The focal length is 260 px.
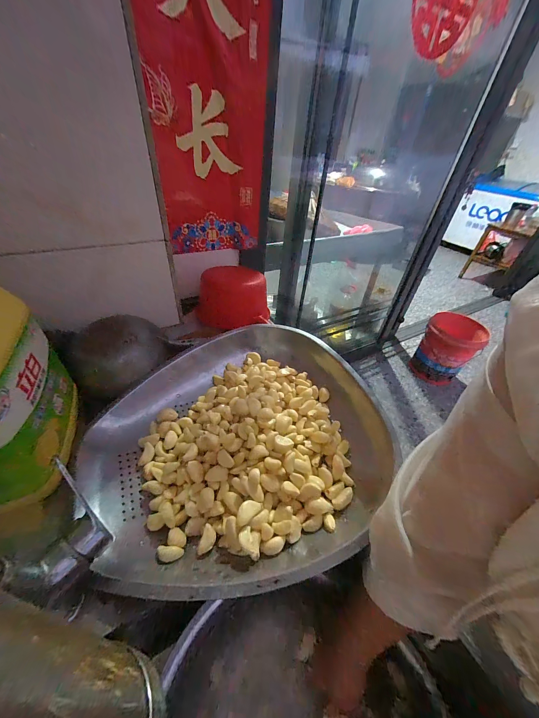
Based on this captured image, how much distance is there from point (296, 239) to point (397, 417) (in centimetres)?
108.2

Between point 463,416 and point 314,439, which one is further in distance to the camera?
point 314,439

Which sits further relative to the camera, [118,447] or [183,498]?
[118,447]

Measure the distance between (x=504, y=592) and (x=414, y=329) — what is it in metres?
2.132

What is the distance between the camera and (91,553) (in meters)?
0.246

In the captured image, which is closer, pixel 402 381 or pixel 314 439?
pixel 314 439

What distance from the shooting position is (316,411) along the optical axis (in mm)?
426

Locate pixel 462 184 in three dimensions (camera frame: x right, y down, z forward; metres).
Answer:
(0.996, -0.901, 1.332)

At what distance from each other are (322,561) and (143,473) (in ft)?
0.868

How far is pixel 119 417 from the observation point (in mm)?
413

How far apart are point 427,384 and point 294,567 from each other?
1.611m

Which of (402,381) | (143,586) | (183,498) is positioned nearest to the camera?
(143,586)

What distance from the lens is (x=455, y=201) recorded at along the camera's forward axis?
4.605 ft

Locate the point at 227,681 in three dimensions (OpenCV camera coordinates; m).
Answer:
(-0.055, 0.421, 0.336)

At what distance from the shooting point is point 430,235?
1.520m

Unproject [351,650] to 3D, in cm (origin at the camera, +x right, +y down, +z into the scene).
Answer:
(11.0, 39.2, 34.7)

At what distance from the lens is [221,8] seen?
1.499ft

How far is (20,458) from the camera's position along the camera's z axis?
0.291 meters

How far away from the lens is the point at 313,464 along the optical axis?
369mm

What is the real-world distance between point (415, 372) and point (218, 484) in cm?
164.3

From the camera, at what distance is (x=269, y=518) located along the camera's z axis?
318 millimetres

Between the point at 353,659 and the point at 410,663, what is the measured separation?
0.069 meters

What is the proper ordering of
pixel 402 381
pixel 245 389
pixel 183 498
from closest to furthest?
pixel 183 498
pixel 245 389
pixel 402 381
